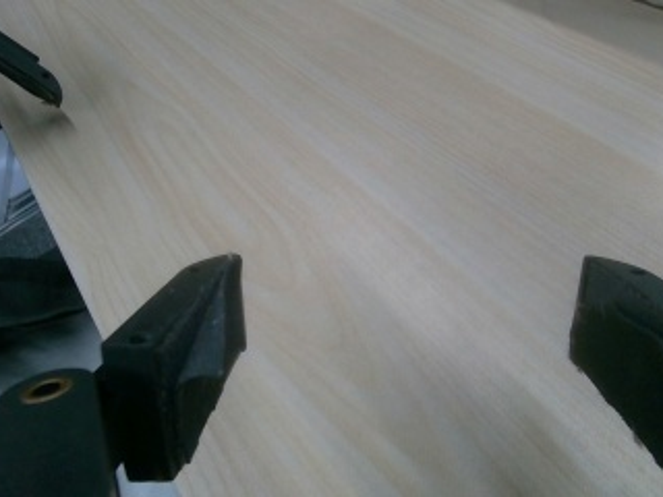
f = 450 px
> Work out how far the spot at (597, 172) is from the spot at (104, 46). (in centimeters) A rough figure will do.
They're about 29 cm apart.
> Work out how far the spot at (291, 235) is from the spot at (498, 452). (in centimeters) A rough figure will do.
They're about 10 cm apart.
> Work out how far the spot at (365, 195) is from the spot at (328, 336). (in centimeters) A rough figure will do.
They're about 6 cm apart.
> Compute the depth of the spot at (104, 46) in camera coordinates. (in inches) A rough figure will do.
11 in or so.
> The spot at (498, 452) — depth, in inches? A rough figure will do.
5 in or so.
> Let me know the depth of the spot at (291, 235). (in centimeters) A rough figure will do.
18 cm or so.
